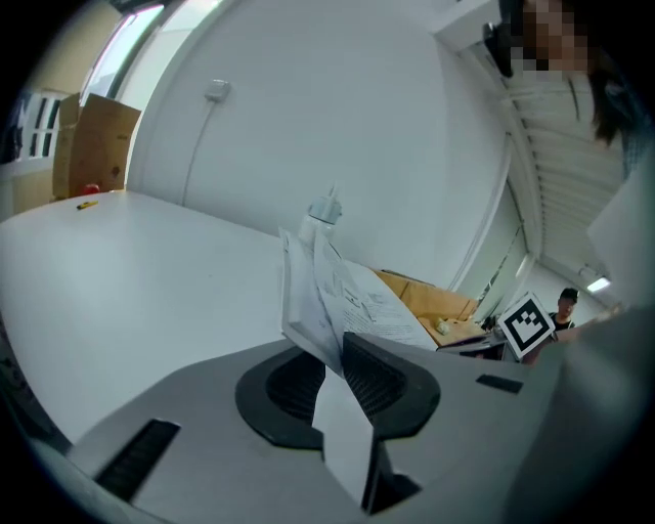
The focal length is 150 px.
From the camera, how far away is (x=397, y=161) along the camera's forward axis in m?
0.640

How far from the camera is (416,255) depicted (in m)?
0.903

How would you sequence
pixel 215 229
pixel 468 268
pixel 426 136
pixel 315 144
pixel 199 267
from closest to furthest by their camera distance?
pixel 199 267, pixel 215 229, pixel 315 144, pixel 426 136, pixel 468 268

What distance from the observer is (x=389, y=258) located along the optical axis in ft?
2.810

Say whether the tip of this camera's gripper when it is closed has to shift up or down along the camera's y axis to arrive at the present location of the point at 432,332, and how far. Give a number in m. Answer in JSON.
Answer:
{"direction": "down", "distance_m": 0.471}

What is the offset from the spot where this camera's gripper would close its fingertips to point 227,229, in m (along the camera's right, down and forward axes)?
(-0.338, -0.152, 0.325)

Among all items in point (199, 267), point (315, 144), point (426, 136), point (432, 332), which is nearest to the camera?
point (199, 267)

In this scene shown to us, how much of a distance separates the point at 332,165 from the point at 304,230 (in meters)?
0.419

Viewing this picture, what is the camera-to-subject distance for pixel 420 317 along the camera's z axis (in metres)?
1.080

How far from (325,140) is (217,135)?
1.446 ft

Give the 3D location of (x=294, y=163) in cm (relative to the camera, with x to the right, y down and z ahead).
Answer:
(-14.7, -39.3, 55.2)

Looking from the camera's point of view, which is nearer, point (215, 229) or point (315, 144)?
point (215, 229)

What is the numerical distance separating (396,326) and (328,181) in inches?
23.36

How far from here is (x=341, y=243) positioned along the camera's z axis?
0.747 m

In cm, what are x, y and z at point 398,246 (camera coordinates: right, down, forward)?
(38.8, -8.3, 83.9)

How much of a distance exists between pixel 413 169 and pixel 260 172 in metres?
0.734

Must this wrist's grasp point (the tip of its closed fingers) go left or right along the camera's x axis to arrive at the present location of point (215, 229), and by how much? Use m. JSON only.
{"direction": "left", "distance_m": 0.354}

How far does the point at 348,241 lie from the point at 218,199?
0.614 metres

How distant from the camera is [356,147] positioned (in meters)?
0.578

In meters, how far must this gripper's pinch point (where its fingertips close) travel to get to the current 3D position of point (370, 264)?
0.763

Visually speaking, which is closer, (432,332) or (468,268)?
(432,332)

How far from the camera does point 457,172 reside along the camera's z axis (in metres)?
0.738

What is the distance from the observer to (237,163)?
0.496 metres

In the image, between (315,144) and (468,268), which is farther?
(468,268)

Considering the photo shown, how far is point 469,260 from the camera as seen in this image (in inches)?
42.20

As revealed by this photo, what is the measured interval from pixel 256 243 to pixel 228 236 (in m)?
0.083

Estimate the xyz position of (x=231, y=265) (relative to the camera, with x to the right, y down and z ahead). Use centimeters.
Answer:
(-21.5, 1.1, 30.2)
